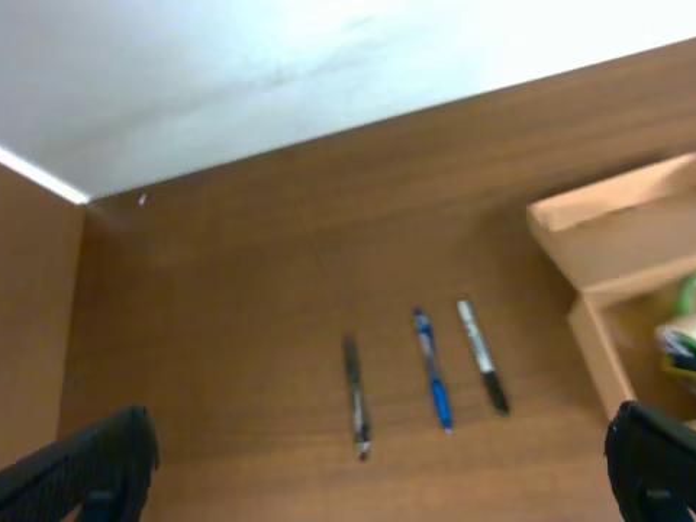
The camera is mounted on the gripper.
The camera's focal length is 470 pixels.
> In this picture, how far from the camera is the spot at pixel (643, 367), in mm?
Roughly 462 millimeters from the viewpoint.
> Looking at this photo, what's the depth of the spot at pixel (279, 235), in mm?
About 667 millimeters from the camera.
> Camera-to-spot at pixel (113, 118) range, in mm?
644 millimeters, roughly.
